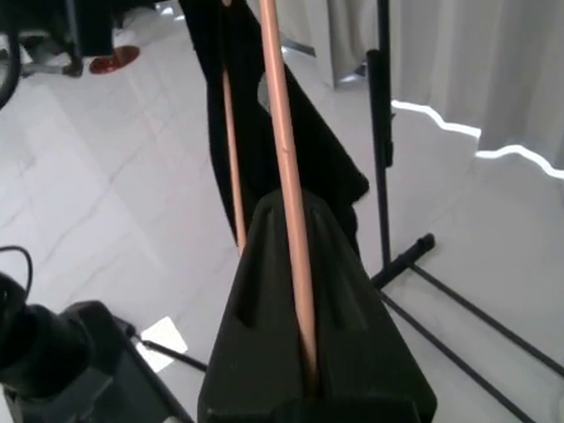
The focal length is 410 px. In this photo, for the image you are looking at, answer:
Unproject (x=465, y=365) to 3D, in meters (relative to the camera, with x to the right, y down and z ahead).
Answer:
(0.474, 0.400, 1.097)

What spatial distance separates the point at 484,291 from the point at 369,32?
1.197 m

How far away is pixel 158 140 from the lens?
2080mm

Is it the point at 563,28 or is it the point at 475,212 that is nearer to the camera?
the point at 563,28

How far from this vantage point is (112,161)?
205.8 cm

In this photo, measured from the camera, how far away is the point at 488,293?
1228 mm

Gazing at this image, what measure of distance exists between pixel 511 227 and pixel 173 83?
6.369 ft

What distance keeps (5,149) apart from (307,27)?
196.9 cm

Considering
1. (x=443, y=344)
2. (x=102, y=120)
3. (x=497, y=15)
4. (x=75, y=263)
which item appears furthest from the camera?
(x=102, y=120)

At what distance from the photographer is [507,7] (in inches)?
50.26

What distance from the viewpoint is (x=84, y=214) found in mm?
1829

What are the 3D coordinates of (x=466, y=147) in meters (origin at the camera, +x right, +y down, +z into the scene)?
(0.707, -0.248, 1.637)

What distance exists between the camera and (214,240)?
1559mm

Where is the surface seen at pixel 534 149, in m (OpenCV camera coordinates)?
(0.890, -0.219, 1.515)

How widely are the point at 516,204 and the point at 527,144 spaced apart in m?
0.268

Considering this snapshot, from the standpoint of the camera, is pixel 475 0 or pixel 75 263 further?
pixel 75 263

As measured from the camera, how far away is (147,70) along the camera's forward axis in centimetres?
264.4

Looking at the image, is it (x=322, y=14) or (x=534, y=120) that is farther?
(x=322, y=14)

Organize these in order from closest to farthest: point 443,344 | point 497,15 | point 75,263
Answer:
point 443,344 → point 497,15 → point 75,263

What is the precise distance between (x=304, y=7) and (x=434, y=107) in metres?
0.756

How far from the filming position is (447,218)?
1.435m

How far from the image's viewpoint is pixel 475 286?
1.251m

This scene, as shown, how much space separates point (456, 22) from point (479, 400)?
120.0cm
